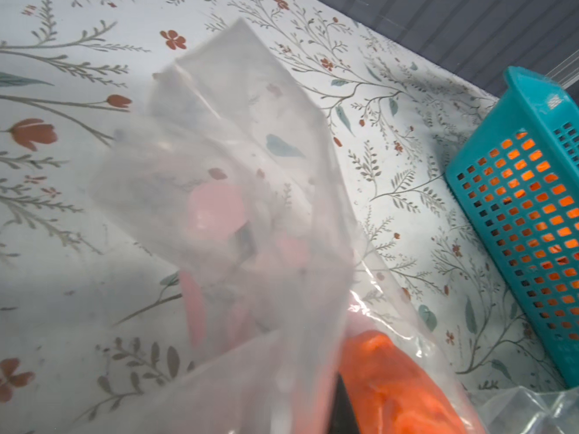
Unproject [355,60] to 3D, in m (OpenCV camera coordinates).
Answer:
(0.077, -0.167, 0.330)

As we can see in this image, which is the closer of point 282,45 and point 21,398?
point 21,398

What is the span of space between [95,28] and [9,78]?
57 millimetres

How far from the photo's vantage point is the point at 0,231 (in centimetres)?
12.8

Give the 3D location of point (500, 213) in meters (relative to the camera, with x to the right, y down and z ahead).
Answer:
(0.207, -0.003, 0.262)

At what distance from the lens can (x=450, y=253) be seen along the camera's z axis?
257 mm

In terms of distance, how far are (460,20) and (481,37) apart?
0.237ft

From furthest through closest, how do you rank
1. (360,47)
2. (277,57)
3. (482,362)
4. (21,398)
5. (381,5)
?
1. (381,5)
2. (360,47)
3. (277,57)
4. (482,362)
5. (21,398)

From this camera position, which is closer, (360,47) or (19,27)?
(19,27)

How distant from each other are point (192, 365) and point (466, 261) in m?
0.252

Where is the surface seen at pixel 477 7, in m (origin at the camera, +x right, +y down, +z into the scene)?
(0.299, -0.312, 0.436)

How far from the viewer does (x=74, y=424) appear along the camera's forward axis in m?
0.112

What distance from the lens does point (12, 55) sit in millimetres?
160

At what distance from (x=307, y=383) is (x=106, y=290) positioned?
9.6 centimetres

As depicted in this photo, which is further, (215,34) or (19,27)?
(215,34)

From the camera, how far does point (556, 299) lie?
0.779 feet

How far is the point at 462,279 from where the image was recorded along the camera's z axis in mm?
249

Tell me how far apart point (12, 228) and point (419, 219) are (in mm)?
262

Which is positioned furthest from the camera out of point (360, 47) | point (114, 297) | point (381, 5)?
point (381, 5)

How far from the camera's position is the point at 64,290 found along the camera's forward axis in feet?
0.418

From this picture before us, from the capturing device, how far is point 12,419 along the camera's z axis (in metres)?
0.107

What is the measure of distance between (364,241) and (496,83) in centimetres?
63.7

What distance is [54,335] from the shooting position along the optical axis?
4.74 inches
